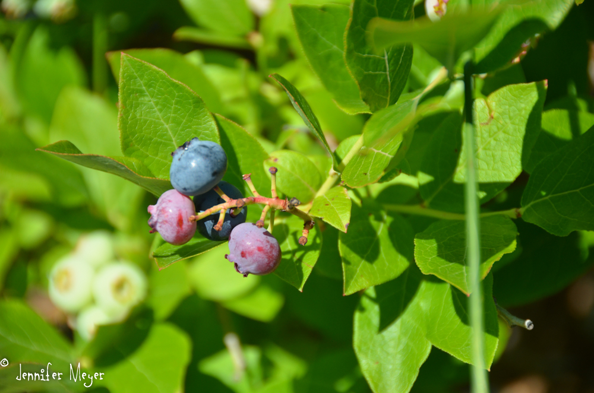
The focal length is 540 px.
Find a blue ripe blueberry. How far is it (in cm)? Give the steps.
Location: (214, 217)
Edge pixels: (212, 240), (226, 181)
Size in the image = √((226 - 212)² + (240 - 181)²) = 61 px
Real size ≈ 1.3 cm
Depth = focal length · real size / size in the image = 540 · 1.3 / 61 = 11.5 cm
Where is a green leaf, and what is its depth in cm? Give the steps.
Location: (110, 165)
Edge pixels: (39, 148), (171, 187)
Size in the image = √((171 - 39)² + (187 - 148)²) = 138 px
Real size ≈ 2.8 cm
Depth = focal length · real size / size in the image = 540 · 2.8 / 138 = 11.0 cm
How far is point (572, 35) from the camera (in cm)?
17.3
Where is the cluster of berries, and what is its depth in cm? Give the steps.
Location: (212, 209)
Edge pixels: (171, 154), (271, 272)
Size in the image = √((271 - 171)² + (272 - 154)²) = 155 px
Real size ≈ 3.1 cm
Depth = focal length · real size / size in the image = 540 · 3.1 / 155 = 10.8 cm
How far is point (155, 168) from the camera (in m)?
0.122
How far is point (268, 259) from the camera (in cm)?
10.9
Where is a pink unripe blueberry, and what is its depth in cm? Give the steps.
Location: (253, 250)
Edge pixels: (231, 230), (274, 269)
Size in the image = √((274 - 231)² + (269 - 230)²) = 58 px
Real size ≈ 1.2 cm
Depth = focal length · real size / size in the image = 540 · 1.2 / 58 = 11.2 cm
